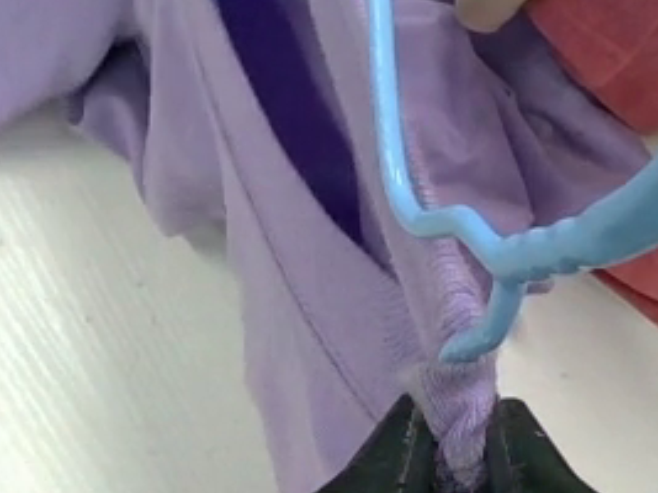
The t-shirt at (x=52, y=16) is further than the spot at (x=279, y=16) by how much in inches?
7.0 in
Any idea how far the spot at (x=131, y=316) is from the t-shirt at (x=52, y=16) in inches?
4.9 in
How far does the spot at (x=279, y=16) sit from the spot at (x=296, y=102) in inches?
0.7 in
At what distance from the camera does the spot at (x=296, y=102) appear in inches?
8.3 in
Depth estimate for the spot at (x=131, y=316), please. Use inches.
16.8 in
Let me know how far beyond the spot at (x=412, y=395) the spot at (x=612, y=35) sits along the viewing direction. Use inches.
9.3 in
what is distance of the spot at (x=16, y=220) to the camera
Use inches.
17.0 in
